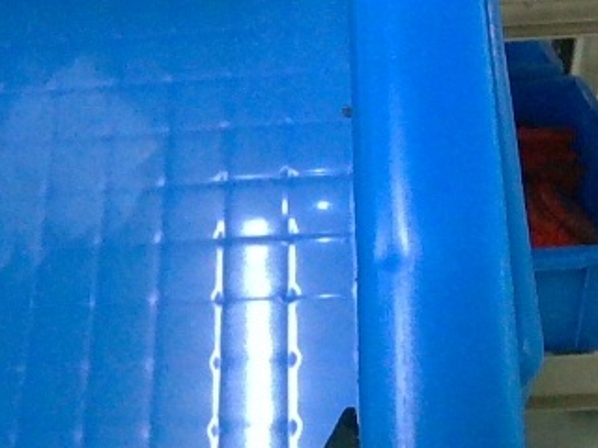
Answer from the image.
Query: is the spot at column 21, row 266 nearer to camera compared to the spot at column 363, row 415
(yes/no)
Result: No.
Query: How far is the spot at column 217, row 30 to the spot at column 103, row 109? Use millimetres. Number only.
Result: 52
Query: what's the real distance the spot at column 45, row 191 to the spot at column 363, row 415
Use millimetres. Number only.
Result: 221
